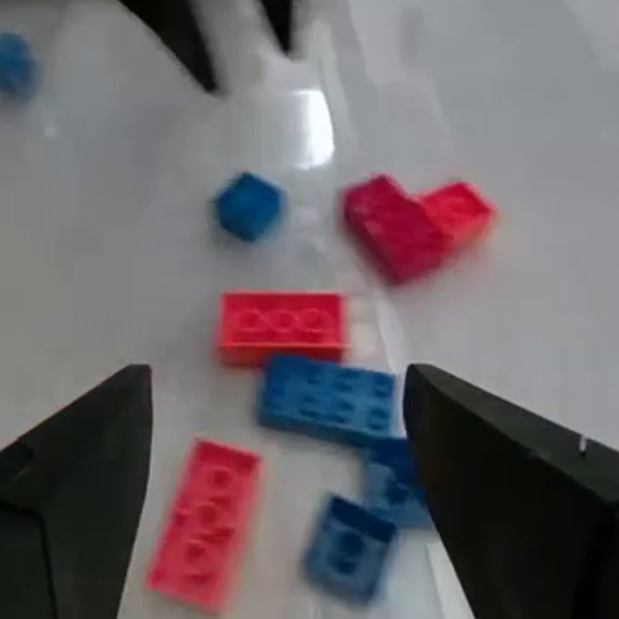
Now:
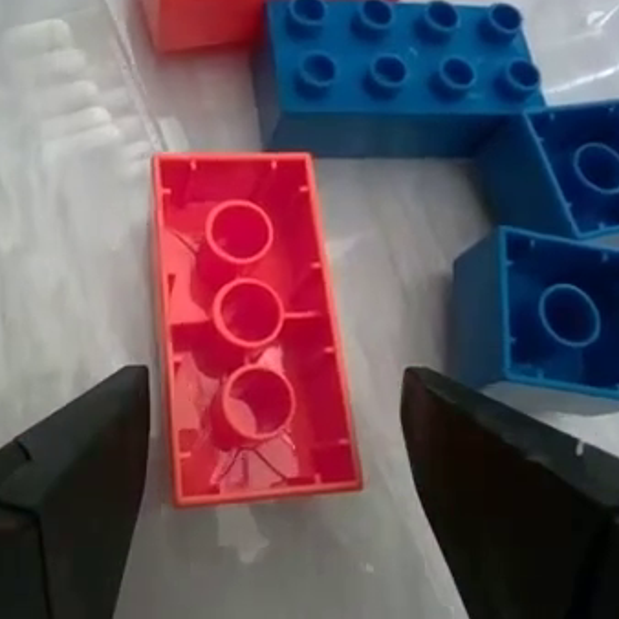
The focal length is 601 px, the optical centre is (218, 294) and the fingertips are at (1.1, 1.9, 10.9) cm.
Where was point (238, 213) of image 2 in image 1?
[222, 474]
